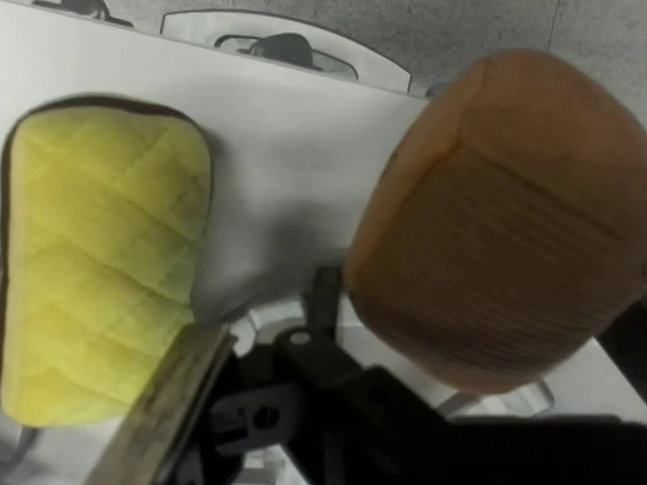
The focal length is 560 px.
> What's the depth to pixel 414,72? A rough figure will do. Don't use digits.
five hundred ninety-seven millimetres
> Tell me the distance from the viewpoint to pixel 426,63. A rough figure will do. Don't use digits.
five hundred ninety-five millimetres
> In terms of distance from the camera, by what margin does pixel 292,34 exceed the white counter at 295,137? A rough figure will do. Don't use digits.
fifty-six millimetres
